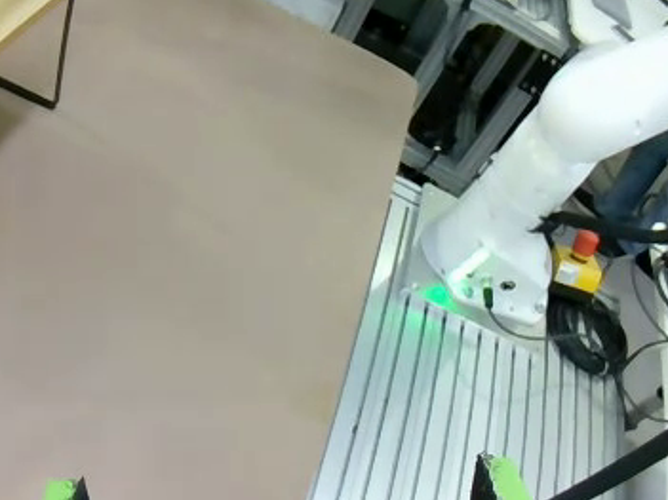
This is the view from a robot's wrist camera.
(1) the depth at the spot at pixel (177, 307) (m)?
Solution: It's 0.621 m away.
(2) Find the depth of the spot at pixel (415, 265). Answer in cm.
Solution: Roughly 100.9 cm.
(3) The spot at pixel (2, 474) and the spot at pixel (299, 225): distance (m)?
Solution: Roughly 0.411 m.
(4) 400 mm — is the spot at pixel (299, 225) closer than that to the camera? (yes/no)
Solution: no
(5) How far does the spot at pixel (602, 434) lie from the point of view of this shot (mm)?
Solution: The depth is 970 mm.
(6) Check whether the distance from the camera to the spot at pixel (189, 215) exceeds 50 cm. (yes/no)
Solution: yes
